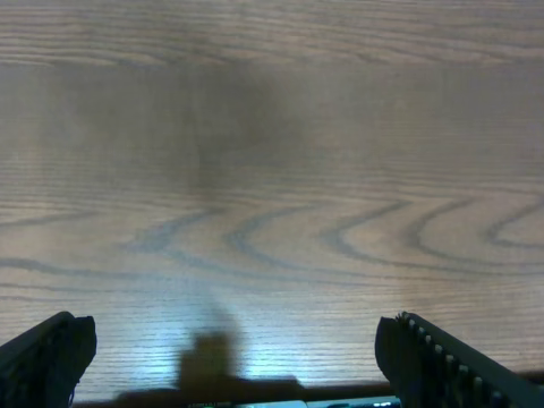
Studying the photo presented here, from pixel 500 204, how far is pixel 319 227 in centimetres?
22.7

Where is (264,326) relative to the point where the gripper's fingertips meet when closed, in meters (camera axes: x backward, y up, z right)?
(-0.310, -0.101, 0.001)

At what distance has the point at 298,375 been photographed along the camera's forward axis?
402 mm

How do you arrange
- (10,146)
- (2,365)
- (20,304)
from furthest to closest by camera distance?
1. (10,146)
2. (20,304)
3. (2,365)

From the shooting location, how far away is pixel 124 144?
41.3cm

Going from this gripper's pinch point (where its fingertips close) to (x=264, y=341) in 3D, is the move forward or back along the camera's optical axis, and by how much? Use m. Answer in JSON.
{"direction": "forward", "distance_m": 0.308}

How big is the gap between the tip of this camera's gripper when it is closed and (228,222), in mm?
325

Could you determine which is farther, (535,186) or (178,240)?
(535,186)

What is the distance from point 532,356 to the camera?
0.44m

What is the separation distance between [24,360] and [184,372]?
35.4 cm

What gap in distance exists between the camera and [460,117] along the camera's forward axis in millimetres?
482

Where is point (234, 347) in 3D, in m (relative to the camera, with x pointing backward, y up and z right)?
(-0.396, -0.155, -0.042)

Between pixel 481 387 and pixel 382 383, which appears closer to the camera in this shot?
pixel 481 387

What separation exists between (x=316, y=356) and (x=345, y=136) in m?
0.26

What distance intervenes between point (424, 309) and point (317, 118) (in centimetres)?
25.4

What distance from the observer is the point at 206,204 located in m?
0.42

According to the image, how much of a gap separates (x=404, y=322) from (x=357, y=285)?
344 mm

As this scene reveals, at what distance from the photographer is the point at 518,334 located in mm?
446

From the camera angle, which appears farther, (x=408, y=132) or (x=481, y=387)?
(x=408, y=132)

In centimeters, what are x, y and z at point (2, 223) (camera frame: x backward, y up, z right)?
(-37.9, -2.2, -29.8)

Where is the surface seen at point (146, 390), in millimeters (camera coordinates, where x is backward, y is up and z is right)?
(-376, -197, -132)

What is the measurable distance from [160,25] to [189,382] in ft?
1.38

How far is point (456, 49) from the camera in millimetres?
498

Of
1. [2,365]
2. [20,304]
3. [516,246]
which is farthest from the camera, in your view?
[516,246]

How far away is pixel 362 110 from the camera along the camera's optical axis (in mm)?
464

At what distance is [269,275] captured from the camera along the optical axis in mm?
414

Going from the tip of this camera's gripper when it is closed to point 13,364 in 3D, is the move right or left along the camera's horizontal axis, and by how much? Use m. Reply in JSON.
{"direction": "left", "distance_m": 0.038}
